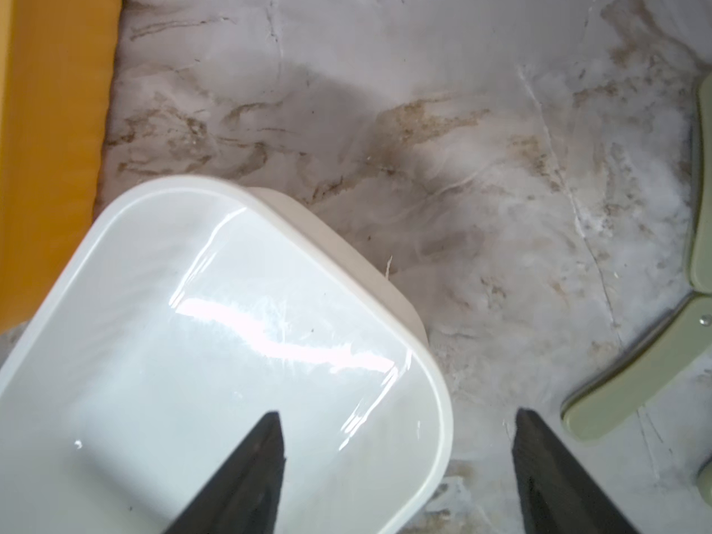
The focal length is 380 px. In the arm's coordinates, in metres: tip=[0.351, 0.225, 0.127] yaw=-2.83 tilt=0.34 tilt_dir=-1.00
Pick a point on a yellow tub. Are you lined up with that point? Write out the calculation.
Yellow tub: pixel (56, 57)
Going straight down, the gripper lands at: (422, 289)
Error right in the image ≈ -0.148 m
Error up in the image ≈ 0.101 m
Image right, in the arm's axes = (cos(yaw), sin(yaw)) = (cos(-2.83), sin(-2.83)) = (-0.952, -0.307)
Image up, in the arm's axes = (-sin(yaw), cos(yaw)) = (0.307, -0.952)
Move = error right × image right + error up × image up = -0.148 × (-0.952, -0.307) + 0.101 × (0.307, -0.952) = (0.172, -0.051) m
Goal = tip + move = (0.351, 0.225) + (0.172, -0.051) = (0.523, 0.174) m
Distance to move = √(0.172² + (-0.051)²) = 0.179 m
Lined up (within 0.02 m)? 0.179 ≥ 0.02, so no
